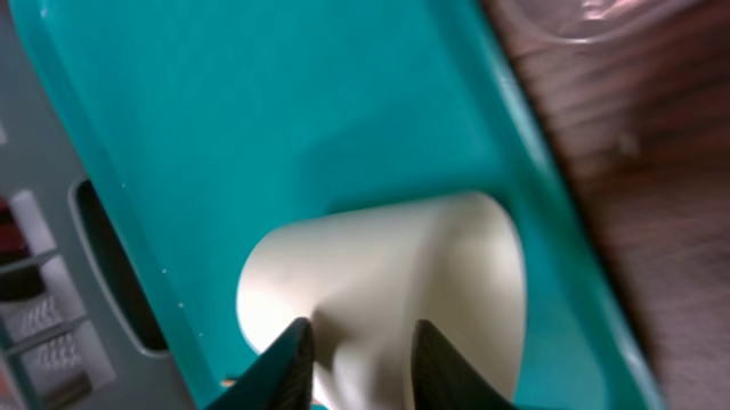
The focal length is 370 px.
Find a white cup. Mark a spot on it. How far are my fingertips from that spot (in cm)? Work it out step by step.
Where the fingertips would meet: at (361, 339), depth: about 9.5 cm
White cup: at (371, 269), depth: about 9.6 cm
Ahead = object depth - fingertip depth = 9.6 - 9.5 = 0.1 cm
Right of the fingertips: about 0.3 cm
Down from the fingertips: about -1.8 cm
Straight-line distance = sqrt(ahead^2 + right^2 + down^2) = sqrt(0.1^2 + 0.3^2 + (-1.8)^2) = 1.8 cm
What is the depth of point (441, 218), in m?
0.104
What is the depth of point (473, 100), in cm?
12.5
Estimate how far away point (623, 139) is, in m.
0.107
